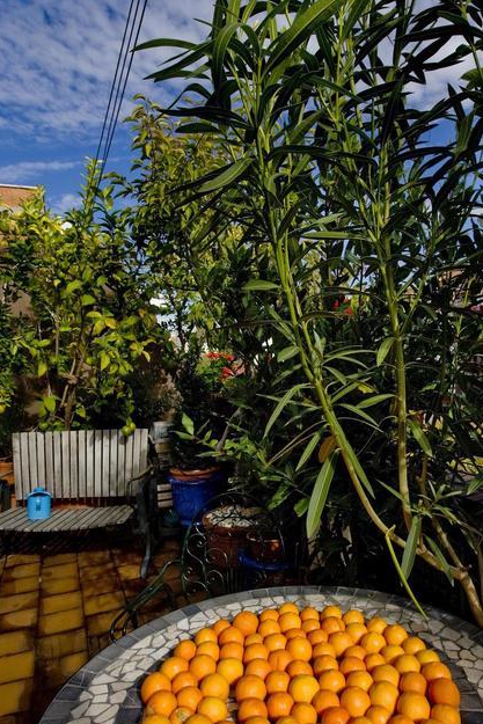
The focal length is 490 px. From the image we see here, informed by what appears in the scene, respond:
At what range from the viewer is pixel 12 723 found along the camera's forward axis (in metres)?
1.85

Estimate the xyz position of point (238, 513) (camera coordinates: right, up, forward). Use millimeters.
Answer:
(-11, -780, 2477)

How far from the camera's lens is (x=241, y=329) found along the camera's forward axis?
234cm

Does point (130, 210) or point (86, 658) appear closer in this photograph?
point (86, 658)

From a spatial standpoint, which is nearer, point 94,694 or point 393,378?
point 94,694

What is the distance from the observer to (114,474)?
3.57 metres

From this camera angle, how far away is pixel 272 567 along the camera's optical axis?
6.81 feet

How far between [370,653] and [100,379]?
3.13 m

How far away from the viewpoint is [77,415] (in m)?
3.84

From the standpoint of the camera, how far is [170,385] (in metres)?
4.40

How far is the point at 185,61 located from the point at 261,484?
164 cm

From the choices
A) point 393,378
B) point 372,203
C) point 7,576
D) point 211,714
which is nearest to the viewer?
point 211,714

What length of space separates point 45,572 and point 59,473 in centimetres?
68

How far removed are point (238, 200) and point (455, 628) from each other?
1203 mm

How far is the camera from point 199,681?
0.99m

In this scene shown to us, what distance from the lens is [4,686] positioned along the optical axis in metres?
2.05

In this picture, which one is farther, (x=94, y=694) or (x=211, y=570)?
(x=211, y=570)

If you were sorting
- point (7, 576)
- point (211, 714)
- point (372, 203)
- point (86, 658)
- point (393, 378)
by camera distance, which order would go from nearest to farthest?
point (211, 714) → point (372, 203) → point (393, 378) → point (86, 658) → point (7, 576)

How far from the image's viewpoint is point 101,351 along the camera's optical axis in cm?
327

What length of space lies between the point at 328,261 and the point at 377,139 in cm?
36

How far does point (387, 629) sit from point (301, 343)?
70 cm

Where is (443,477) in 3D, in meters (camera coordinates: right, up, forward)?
(0.63, -0.37, 1.47)

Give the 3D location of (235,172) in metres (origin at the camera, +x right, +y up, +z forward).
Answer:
(-0.01, 0.38, 1.02)
